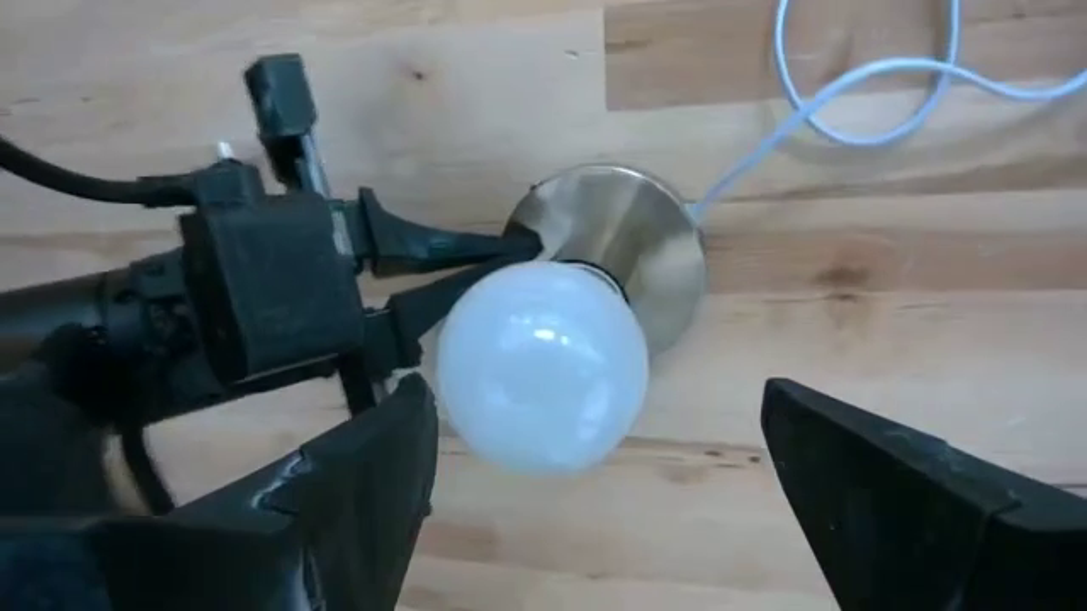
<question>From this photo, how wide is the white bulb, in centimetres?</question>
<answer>5.7 cm</answer>
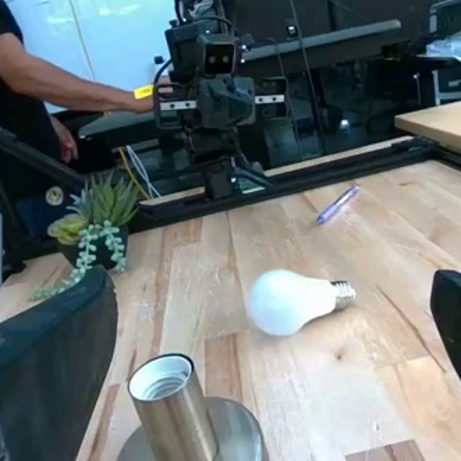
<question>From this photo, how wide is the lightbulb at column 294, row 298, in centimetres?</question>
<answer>4.6 cm</answer>
